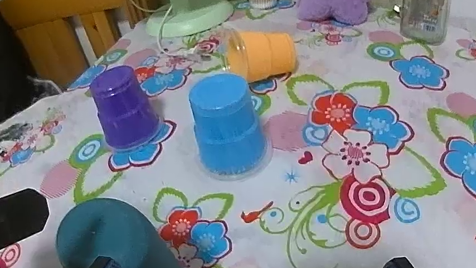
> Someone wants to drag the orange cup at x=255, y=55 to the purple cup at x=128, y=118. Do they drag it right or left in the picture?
left
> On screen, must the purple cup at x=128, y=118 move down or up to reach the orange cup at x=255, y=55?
up
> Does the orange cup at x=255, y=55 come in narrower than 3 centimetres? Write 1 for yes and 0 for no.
0
